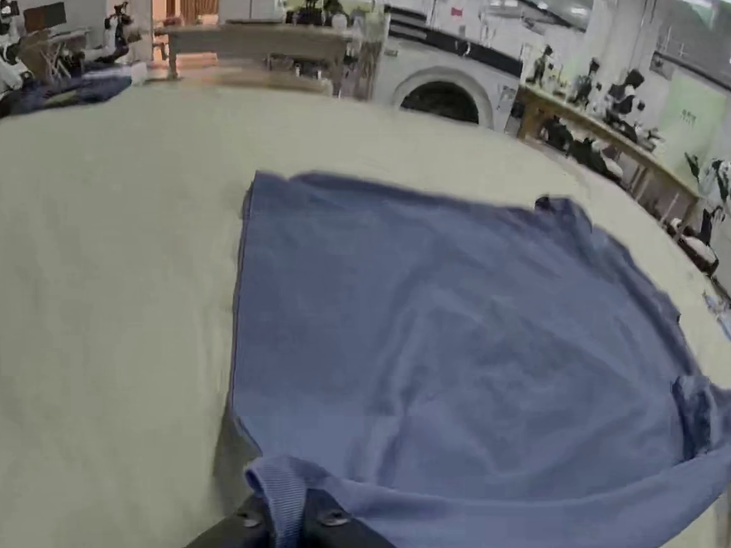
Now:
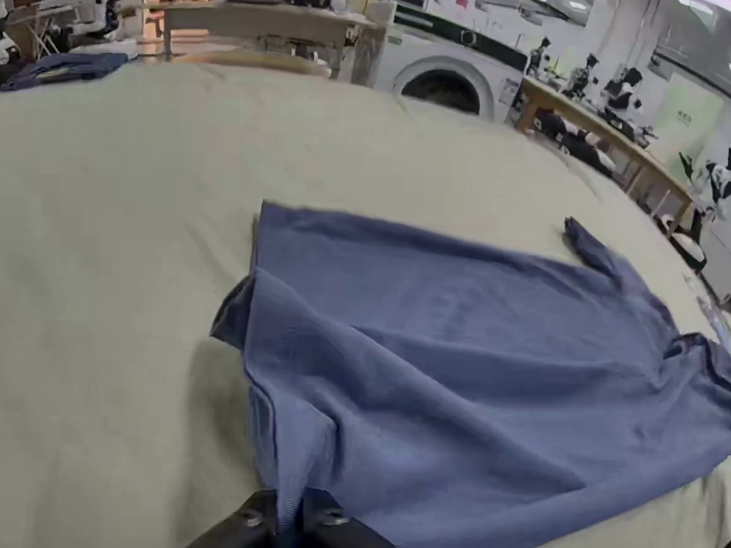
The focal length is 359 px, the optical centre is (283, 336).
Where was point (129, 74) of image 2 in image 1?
[134, 96]
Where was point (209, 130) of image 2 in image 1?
[203, 147]
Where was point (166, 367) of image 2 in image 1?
[145, 355]
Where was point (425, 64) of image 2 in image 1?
[422, 76]
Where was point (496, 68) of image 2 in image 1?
[492, 76]
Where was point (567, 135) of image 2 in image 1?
[574, 144]
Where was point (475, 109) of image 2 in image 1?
[474, 119]
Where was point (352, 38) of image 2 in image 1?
[352, 54]
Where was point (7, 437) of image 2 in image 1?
[3, 414]
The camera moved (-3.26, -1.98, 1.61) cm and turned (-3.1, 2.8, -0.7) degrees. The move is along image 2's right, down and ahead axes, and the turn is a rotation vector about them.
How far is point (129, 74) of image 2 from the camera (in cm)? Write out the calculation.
Match in image 1: (134, 96)
Lens distortion: too large to triangulate
Estimated depth ≈ 61.6 cm
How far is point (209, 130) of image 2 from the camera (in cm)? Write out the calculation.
Match in image 1: (203, 147)
Lens distortion: too large to triangulate
Estimated depth ≈ 42.8 cm
